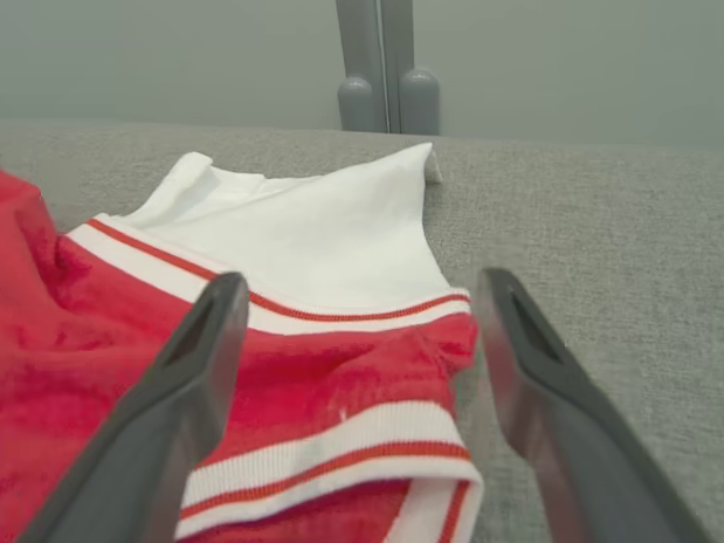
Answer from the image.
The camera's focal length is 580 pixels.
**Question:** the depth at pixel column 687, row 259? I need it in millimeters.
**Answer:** roughly 214 mm

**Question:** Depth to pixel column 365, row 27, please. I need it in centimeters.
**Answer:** roughly 54.0 cm

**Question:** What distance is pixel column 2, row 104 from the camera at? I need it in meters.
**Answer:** roughly 0.689 m

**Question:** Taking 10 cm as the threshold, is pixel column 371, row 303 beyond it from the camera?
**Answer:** yep

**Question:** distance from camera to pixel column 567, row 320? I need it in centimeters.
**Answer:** roughly 19.5 cm

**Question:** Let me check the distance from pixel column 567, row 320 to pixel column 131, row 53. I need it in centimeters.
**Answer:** roughly 57.6 cm

